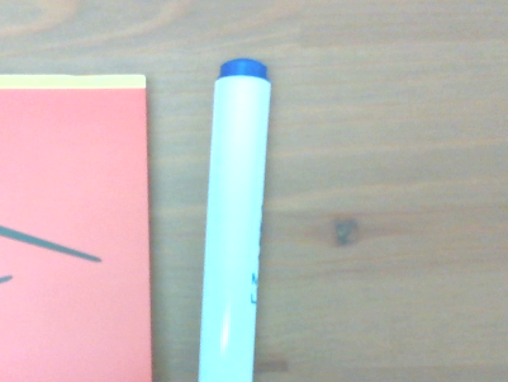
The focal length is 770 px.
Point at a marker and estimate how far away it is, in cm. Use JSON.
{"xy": [234, 312], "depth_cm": 20.2}
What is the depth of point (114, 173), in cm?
20.7
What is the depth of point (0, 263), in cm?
20.7
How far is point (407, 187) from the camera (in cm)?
21.5
